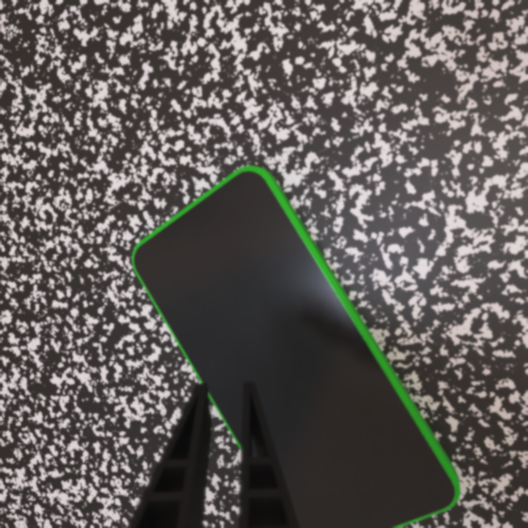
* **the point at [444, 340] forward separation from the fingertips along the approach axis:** 43 mm
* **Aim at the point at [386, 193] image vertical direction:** Up
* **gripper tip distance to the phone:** 59 mm
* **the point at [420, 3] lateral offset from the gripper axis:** Right 64 mm
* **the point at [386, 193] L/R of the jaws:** Right
